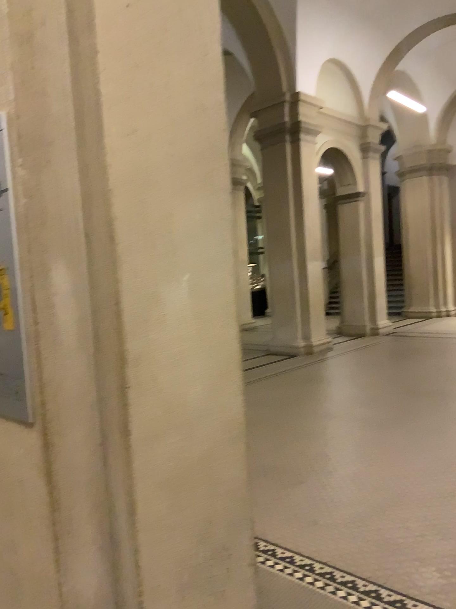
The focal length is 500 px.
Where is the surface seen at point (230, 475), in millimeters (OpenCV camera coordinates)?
(12, 642, 1820)

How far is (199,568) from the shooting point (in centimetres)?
170

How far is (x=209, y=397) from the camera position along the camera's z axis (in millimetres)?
1754

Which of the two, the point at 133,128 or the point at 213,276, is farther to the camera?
the point at 213,276

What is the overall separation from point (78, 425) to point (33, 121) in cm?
91

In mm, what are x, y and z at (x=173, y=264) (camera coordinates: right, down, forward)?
(-174, -109, 1636)

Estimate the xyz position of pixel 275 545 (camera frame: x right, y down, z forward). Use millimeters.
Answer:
(276, 1400, 2861)

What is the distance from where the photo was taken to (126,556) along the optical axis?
1.55m

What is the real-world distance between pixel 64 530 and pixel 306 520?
2.00 m

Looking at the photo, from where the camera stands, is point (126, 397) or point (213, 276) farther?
point (213, 276)

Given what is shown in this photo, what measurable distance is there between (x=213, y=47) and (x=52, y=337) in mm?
1143

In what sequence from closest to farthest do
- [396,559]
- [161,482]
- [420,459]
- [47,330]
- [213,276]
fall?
1. [47,330]
2. [161,482]
3. [213,276]
4. [396,559]
5. [420,459]

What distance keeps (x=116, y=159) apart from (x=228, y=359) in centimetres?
79

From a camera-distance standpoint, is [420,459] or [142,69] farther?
[420,459]

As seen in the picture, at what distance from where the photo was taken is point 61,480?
149 cm

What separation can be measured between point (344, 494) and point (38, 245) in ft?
9.21

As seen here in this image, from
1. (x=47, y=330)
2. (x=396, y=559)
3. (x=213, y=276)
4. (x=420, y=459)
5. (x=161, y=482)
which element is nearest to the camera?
(x=47, y=330)

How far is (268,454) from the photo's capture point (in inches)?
165

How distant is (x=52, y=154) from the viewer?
148 cm

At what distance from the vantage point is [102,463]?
1601mm

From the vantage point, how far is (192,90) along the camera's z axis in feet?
5.61

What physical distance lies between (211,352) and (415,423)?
356 cm

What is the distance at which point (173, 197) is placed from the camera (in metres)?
1.64
